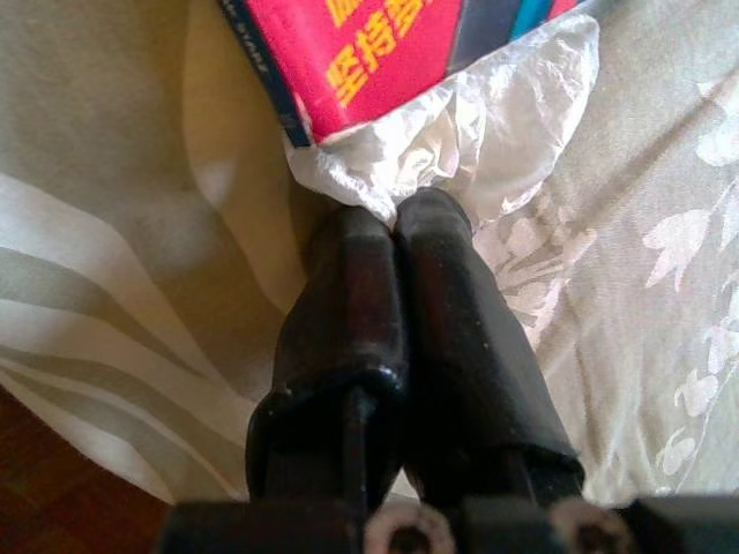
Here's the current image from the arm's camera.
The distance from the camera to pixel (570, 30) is 9 cm.
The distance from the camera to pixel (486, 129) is 9 cm.
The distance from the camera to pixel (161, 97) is 7 cm.
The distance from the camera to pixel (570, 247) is 12 cm.
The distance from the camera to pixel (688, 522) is 5 cm.
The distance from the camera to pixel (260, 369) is 10 cm.
